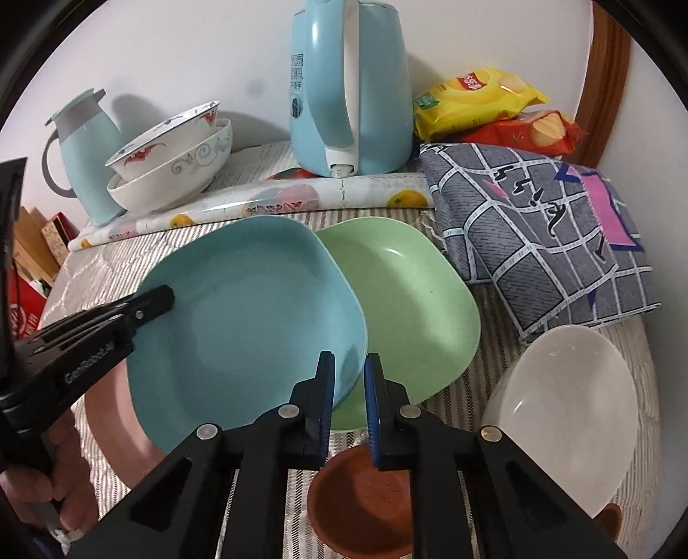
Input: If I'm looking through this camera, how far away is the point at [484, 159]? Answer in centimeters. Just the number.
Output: 19.2
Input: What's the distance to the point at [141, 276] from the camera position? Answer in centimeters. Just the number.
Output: 23.1
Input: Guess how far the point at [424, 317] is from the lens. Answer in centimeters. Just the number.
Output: 18.4
